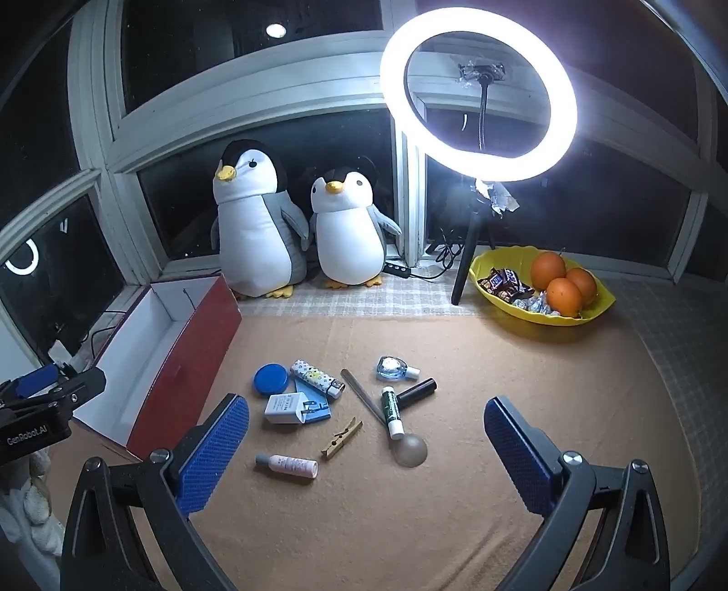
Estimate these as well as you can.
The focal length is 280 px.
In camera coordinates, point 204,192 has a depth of 53.1 centimeters.
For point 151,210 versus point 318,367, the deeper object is point 151,210.
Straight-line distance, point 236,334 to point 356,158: 39.2 centimeters.
